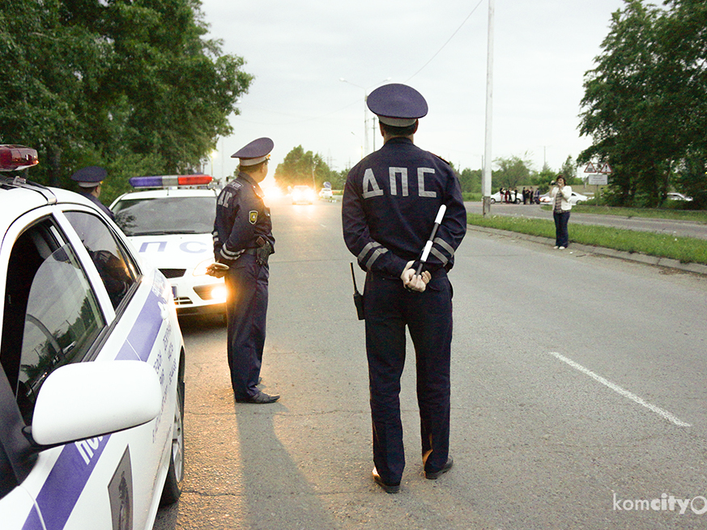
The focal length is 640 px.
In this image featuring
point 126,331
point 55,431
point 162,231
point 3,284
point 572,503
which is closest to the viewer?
point 55,431

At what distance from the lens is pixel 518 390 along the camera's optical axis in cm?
509

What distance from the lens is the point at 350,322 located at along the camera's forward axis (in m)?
7.70

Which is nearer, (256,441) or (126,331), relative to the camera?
(126,331)

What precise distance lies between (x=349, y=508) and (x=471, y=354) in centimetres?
312

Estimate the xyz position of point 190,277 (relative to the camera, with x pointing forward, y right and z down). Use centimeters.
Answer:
(706, -178, 13)

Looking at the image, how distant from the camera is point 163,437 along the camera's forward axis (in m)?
2.74

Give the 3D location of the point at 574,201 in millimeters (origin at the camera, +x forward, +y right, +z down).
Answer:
(52033, 17918, -5183)

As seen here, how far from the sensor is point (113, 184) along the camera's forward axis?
2552 centimetres

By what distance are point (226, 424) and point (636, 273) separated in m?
8.73

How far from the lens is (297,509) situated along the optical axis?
10.8ft

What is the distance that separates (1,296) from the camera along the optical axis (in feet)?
5.50

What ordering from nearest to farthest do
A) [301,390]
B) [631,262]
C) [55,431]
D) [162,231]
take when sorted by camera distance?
[55,431] < [301,390] < [162,231] < [631,262]

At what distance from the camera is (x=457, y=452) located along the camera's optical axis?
396 cm

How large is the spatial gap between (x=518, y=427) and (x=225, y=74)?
79.0ft

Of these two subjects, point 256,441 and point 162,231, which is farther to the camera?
point 162,231

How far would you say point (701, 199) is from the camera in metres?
36.8

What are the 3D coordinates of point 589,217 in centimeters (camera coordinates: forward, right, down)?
(3077, 1129, -229)

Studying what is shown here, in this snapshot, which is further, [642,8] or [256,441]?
[642,8]

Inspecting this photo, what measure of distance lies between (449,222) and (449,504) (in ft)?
4.82

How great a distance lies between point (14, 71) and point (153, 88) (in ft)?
28.9

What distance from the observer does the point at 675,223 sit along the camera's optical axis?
25.4 m

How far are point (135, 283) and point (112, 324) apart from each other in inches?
35.5
